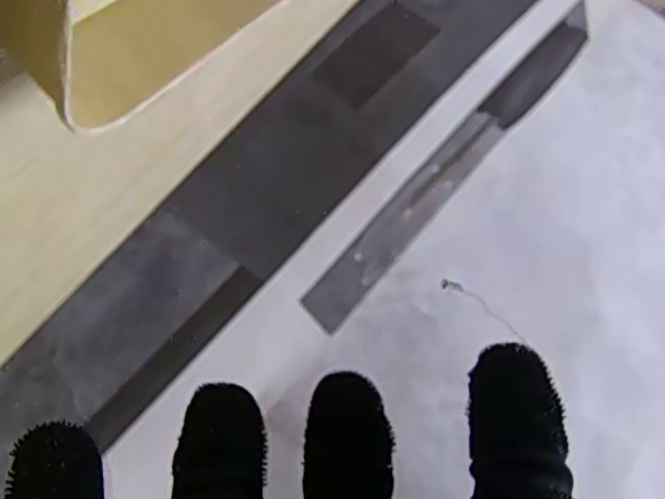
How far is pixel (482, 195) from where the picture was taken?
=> It's roughly 54.4 cm from the lens.
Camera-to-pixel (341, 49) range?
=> The camera is 57.5 cm from pixel (341, 49).
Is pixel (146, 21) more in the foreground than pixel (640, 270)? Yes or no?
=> Yes.
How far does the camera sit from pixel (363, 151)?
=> Roughly 54.1 cm from the viewpoint.
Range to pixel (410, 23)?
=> Pixel (410, 23) sits about 59.9 cm away.
